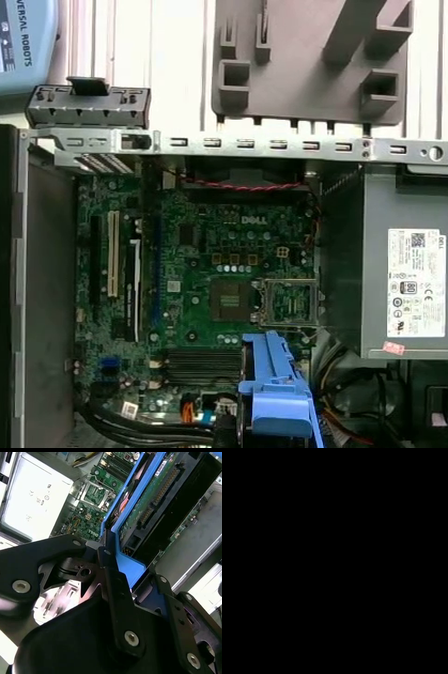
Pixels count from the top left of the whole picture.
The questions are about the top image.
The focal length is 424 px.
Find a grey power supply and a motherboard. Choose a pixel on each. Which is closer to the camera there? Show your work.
Grey power supply: at (410, 278), depth ~ 30.2 cm
Motherboard: at (218, 290), depth ~ 43.5 cm
Comparison: 30.2 < 43.5
Closer: grey power supply
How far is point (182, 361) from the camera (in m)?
0.431
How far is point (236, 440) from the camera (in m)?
0.131
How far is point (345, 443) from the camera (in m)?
0.406
